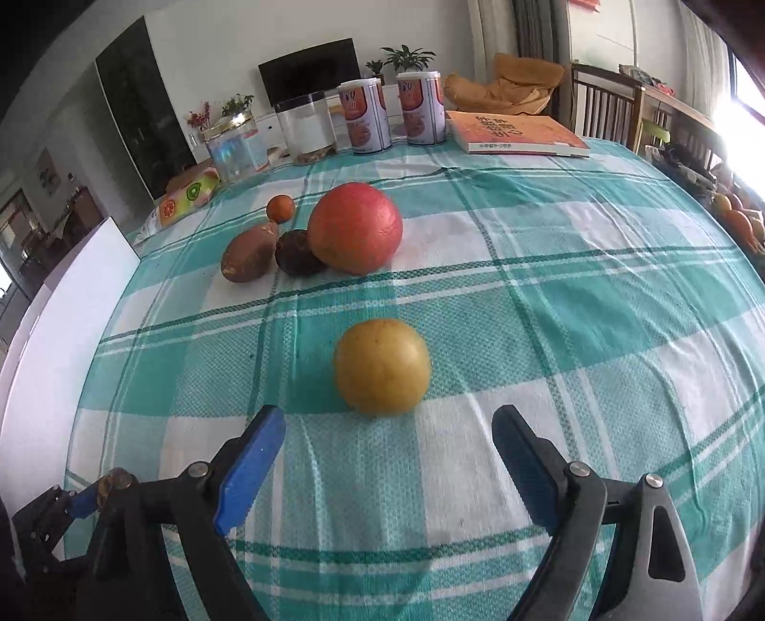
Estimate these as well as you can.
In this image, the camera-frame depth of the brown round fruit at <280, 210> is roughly 0.282m.
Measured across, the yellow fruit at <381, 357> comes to 0.044m.
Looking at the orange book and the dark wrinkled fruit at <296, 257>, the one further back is the orange book.
